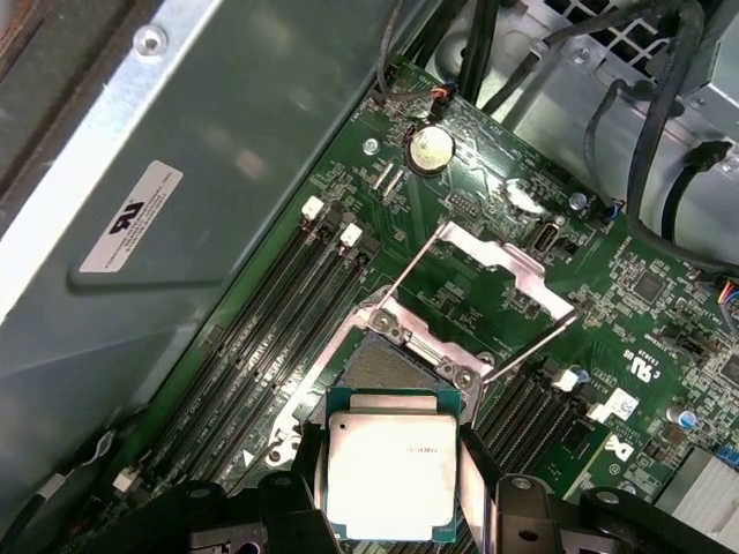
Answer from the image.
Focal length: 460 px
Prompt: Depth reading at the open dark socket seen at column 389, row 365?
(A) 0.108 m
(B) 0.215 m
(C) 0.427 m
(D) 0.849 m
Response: (B)

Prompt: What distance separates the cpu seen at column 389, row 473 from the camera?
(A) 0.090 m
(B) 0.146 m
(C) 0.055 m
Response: (B)

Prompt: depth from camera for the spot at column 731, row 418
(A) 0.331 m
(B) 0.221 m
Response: (B)

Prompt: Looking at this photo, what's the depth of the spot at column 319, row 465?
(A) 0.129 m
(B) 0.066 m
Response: (A)

